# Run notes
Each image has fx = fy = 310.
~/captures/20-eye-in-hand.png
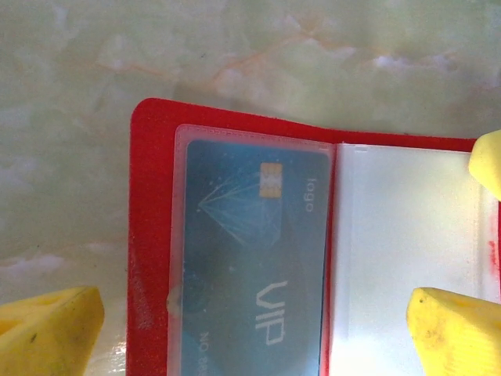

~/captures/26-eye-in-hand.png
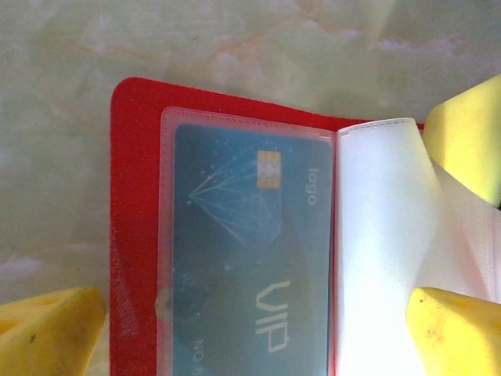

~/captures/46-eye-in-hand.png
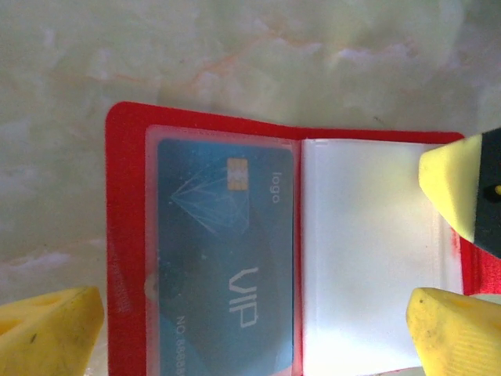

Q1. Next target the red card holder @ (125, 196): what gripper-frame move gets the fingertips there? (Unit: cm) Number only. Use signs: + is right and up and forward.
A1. [-4.0, +2.4, +1.2]

